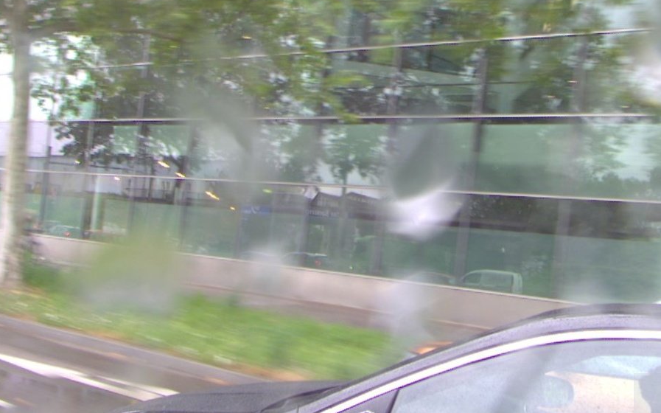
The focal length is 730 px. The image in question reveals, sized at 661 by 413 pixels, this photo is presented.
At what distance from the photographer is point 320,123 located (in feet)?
89.0

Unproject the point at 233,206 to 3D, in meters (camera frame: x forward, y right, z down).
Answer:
(36.02, -4.75, 0.09)

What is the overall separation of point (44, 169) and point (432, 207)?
15708 millimetres

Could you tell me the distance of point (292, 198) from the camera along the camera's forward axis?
22572mm

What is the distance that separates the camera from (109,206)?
46192mm

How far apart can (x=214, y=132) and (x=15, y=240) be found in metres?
21.1

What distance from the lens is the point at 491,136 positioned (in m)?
27.0

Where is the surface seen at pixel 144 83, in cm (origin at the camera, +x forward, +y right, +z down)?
(1899, -470, -295)

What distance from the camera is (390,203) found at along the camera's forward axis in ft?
67.8

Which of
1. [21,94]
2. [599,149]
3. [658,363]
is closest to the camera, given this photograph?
[658,363]

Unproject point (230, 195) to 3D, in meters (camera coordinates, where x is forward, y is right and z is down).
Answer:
(35.85, -4.85, -0.47)

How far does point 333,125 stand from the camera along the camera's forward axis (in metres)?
26.6

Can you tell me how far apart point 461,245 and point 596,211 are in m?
9.53

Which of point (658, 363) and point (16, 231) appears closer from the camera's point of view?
point (658, 363)

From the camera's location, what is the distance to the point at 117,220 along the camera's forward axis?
4627 centimetres

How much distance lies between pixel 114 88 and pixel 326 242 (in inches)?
2291

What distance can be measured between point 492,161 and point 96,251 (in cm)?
1479

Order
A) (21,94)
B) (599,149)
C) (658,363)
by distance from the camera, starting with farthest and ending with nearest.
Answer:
(599,149), (21,94), (658,363)

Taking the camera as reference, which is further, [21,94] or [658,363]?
[21,94]

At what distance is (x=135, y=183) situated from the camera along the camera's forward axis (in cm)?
2676

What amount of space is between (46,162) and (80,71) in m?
10.4

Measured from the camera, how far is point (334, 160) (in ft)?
105
